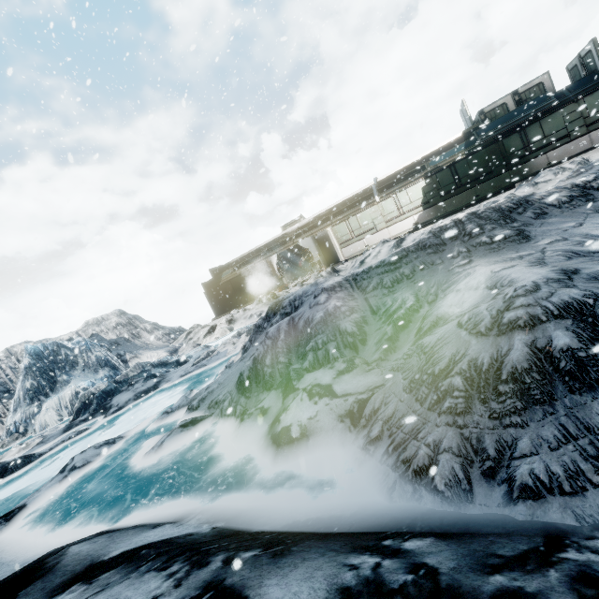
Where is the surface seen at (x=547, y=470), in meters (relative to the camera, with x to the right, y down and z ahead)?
(1.59, 1.10, 1.93)

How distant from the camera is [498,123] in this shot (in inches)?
657

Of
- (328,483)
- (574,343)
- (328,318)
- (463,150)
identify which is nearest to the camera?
(574,343)

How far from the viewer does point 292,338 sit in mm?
5934

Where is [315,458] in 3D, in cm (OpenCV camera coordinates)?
(19, 186, 351)

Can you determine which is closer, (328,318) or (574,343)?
(574,343)

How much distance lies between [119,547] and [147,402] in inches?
372

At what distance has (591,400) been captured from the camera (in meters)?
2.10

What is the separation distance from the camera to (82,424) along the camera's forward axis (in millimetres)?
11766

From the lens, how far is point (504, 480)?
6.78 feet

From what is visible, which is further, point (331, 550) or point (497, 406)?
point (497, 406)

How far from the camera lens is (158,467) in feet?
17.3

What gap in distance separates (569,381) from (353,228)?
20.2 meters

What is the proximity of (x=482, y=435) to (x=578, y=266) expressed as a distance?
2496 mm

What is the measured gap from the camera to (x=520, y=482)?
1.96 metres

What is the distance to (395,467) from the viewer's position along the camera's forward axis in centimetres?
267

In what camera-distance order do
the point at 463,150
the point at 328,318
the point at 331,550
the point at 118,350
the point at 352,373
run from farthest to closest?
1. the point at 118,350
2. the point at 463,150
3. the point at 328,318
4. the point at 352,373
5. the point at 331,550

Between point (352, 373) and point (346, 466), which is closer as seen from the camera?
point (346, 466)

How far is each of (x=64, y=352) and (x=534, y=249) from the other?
2732 centimetres

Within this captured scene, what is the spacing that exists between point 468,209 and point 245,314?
15.9m

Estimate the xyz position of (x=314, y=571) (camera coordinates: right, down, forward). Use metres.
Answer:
(0.08, 1.36, 1.50)

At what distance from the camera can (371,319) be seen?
206 inches

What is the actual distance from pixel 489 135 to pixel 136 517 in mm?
21641
